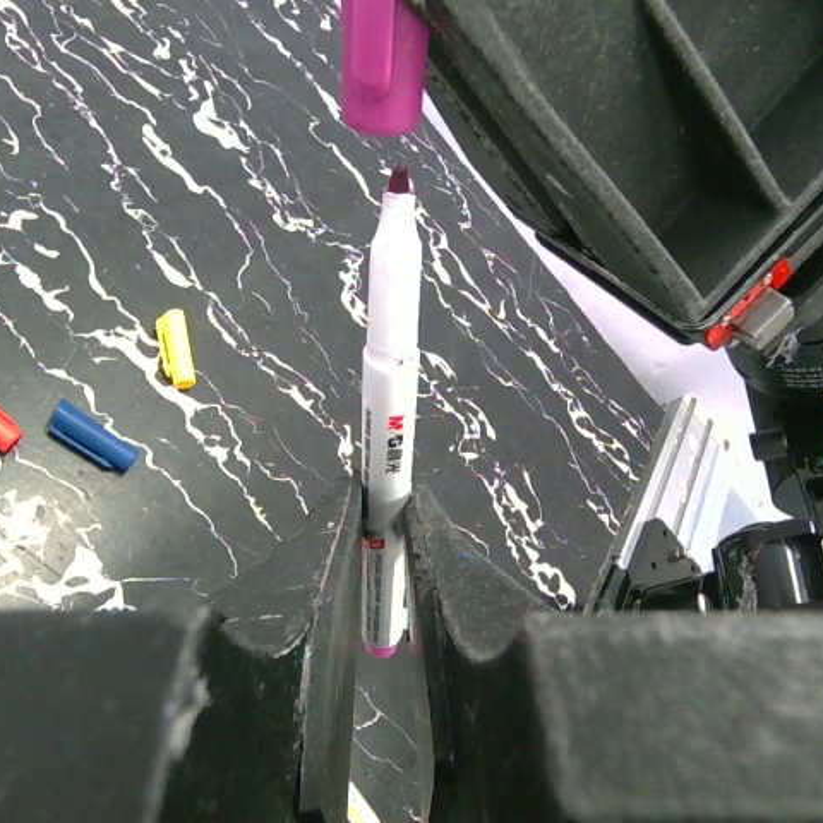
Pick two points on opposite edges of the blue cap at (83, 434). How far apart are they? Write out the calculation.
Real size ≈ 4.0 cm
Edge pixels: (53, 413), (131, 466)
Apparent size = √((131 - 53)² + (466 - 413)²) = 94 px
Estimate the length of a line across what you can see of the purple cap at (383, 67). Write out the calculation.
Real size ≈ 1.0 cm
Edge pixels: (343, 67), (424, 67)
Apparent size = 424 - 343 = 81 px
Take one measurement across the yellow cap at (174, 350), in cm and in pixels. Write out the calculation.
Real size ≈ 4.2 cm
Edge pixels: (168, 313), (181, 389)
Apparent size = √((181 - 168)² + (389 - 313)²) = 77 px
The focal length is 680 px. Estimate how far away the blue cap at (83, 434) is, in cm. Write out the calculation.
Distance from the camera = focal length · real size / apparent size = 680 · 4.0 / 94 = 28.9 cm
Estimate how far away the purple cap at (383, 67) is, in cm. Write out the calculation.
Distance from the camera = focal length · real size / apparent size = 680 · 1.0 / 81 = 8.4 cm
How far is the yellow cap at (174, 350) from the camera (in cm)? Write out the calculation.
Distance from the camera = focal length · real size / apparent size = 680 · 4.2 / 77 = 37.1 cm
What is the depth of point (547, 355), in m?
0.570
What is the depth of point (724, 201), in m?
0.116
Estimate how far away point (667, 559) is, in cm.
53.4
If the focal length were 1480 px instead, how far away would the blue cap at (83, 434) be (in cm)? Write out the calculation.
Distance from the camera = focal length · real size / apparent size = 1480 · 4.0 / 94 = 63.0 cm
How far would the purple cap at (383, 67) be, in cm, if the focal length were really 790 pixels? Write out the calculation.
Distance from the camera = focal length · real size / apparent size = 790 · 1.0 / 81 = 9.8 cm
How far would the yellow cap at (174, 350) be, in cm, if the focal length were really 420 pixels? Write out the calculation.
Distance from the camera = focal length · real size / apparent size = 420 · 4.2 / 77 = 22.9 cm
